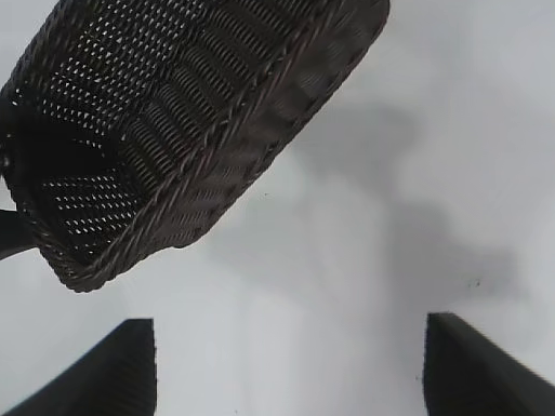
distance from camera to the surface at x=196, y=306?
approximately 37.1 cm
Guess how far the surface at x=484, y=158 is from the lens.
approximately 30.2 cm
Depth-wise, which is further back, the surface at x=524, y=287 or the surface at x=434, y=400?
the surface at x=524, y=287
Length of the straight line joining the surface at x=196, y=306 and the surface at x=524, y=287?
approximately 20.2 cm
Under 20 cm from the camera, the surface at x=300, y=178?
no
How far is the surface at x=354, y=129 from me, looking through this camera?
approximately 34.5 cm
The surface at x=58, y=295 — depth?
approximately 48.5 cm
